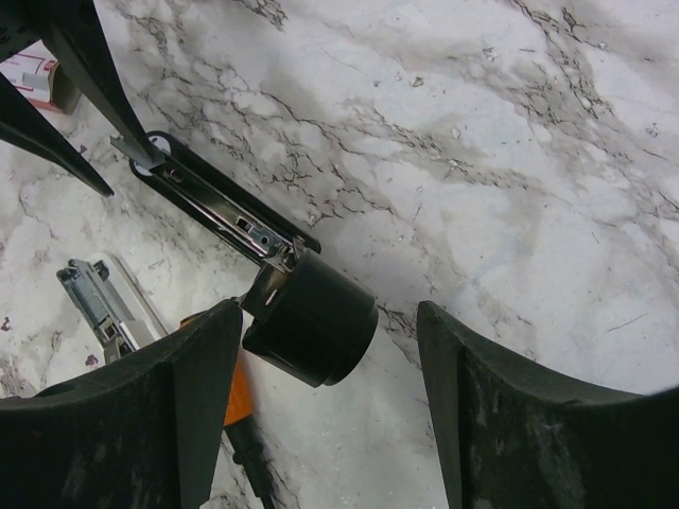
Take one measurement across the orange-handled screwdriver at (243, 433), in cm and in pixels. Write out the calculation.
True size: about 1.4 cm
Edges: (229, 437), (255, 431)
Size in pixels = sqrt((255 - 229)^2 + (437 - 431)^2) = 27 px
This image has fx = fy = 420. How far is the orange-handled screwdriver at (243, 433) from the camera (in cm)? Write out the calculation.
Distance from the camera = focal length * true size / size in pixels = 420 * 1.4 / 27 = 21.8 cm
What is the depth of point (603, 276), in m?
0.214
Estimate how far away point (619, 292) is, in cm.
21.2
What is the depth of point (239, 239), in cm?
24.0
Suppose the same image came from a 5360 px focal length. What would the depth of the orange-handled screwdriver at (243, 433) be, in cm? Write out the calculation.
Distance from the camera = focal length * true size / size in pixels = 5360 * 1.4 / 27 = 277.9 cm
